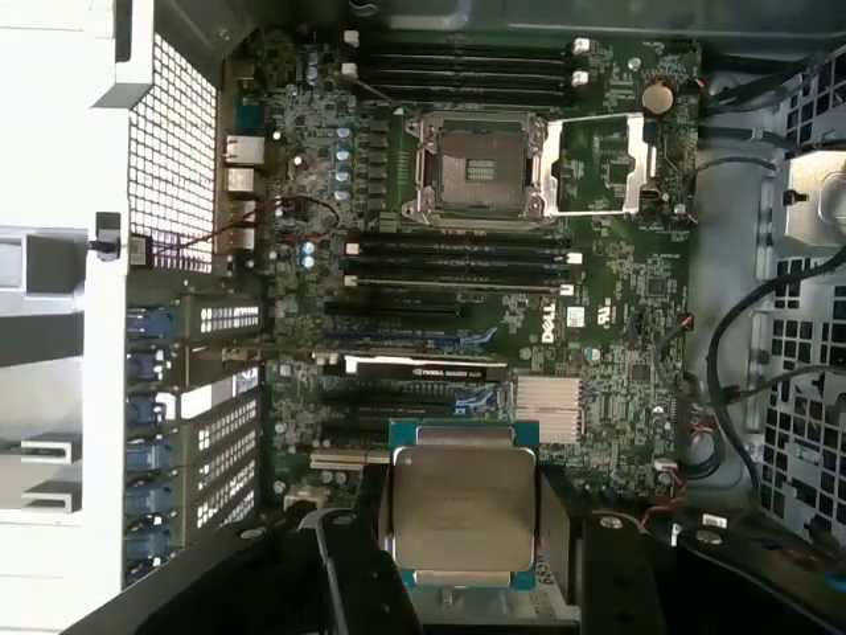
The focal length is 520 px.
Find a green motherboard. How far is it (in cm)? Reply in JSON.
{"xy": [477, 244], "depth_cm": 34.7}
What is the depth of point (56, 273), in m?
0.36
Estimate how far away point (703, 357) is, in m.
0.37
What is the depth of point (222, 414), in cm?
29.2
